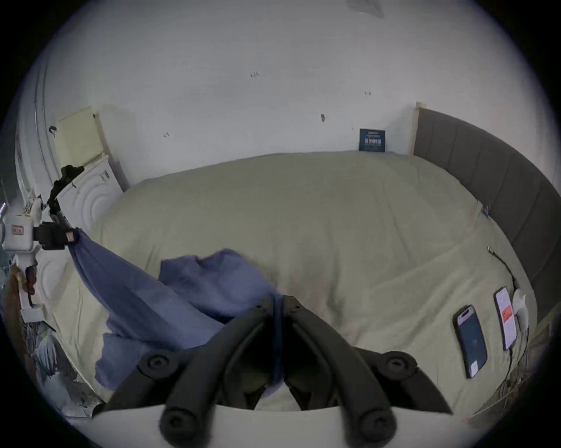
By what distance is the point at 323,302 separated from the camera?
25.0cm

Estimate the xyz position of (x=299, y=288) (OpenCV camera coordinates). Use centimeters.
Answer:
(3.4, 11.2, 27.5)

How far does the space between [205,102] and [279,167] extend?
0.610 meters

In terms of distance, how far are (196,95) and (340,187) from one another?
3.036 ft

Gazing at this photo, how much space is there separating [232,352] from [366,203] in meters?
0.467

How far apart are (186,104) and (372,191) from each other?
3.482 feet

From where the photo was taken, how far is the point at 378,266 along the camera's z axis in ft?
0.918

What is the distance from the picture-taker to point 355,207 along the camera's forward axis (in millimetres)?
417

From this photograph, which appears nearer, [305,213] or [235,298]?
[235,298]

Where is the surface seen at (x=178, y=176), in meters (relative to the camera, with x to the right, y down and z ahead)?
(-0.617, -0.288, 0.855)

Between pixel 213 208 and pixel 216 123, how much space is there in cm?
62.6

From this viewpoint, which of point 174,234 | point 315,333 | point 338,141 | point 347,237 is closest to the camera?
point 315,333

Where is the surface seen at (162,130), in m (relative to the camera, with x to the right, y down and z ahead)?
(-0.773, -0.614, 0.792)

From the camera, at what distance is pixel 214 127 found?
0.811 m

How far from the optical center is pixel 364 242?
1.076ft

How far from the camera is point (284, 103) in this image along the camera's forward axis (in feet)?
2.390

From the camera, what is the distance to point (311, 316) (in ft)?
0.261

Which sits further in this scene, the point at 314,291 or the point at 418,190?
the point at 418,190

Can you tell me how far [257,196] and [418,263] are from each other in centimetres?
47.5

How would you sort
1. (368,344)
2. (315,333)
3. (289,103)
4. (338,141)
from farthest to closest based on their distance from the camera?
(338,141) > (289,103) > (368,344) > (315,333)

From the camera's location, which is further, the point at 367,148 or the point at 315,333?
the point at 367,148

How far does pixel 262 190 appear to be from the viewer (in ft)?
1.803

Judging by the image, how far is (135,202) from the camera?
0.675 metres
